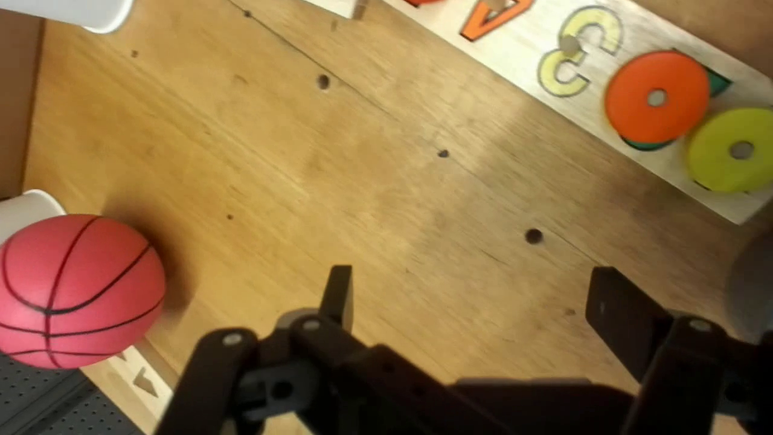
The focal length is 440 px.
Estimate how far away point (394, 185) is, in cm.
27.5
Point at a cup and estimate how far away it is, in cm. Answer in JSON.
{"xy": [27, 209], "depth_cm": 40.6}
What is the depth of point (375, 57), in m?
0.26
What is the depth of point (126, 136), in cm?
36.5
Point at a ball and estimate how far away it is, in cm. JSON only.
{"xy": [79, 289], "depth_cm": 30.1}
